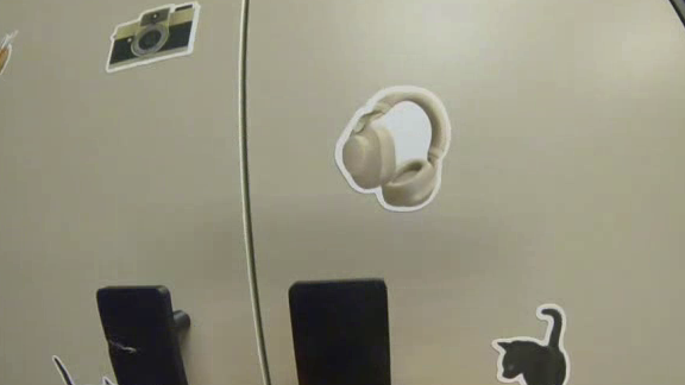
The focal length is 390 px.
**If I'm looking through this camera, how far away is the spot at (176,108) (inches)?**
6.0 inches

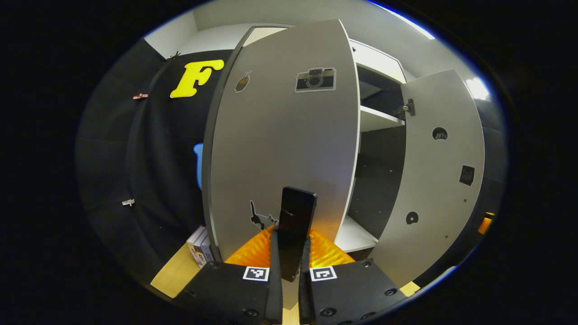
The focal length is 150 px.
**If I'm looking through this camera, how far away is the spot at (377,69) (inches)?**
6.7 inches

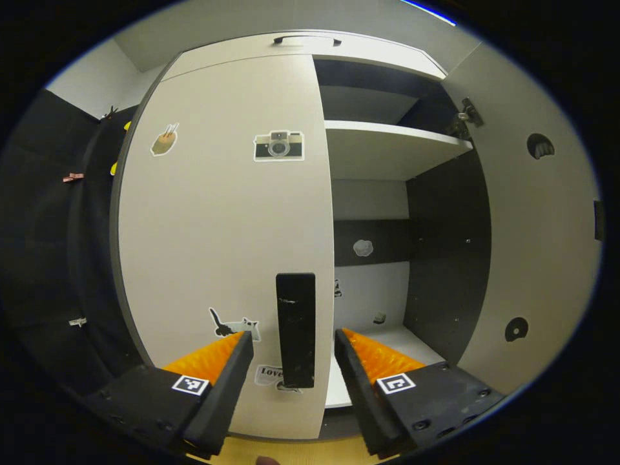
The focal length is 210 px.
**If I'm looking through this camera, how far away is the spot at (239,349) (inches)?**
4.1 inches

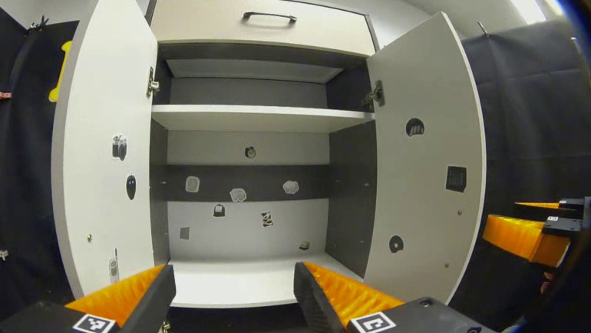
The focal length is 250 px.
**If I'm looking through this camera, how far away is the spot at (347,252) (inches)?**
20.2 inches

